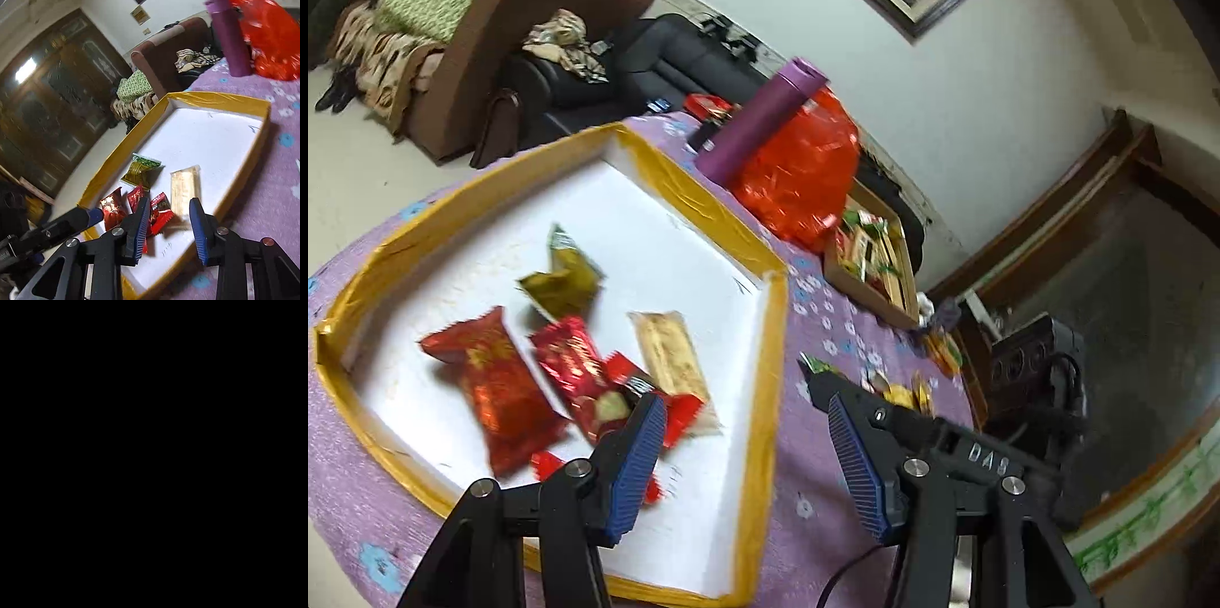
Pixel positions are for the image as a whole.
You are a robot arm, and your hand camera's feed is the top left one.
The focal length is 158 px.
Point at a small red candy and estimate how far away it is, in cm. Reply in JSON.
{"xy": [161, 211], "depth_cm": 19.2}
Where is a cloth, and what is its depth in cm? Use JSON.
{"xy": [286, 219], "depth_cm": 12.6}
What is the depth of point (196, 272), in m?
0.144
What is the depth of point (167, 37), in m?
1.078
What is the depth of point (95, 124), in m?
2.804
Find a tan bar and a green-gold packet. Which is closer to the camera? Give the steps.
Tan bar: at (185, 185), depth: about 21.2 cm
Green-gold packet: at (141, 171), depth: about 24.3 cm
Compare the depths: 21.2 < 24.3
Answer: tan bar
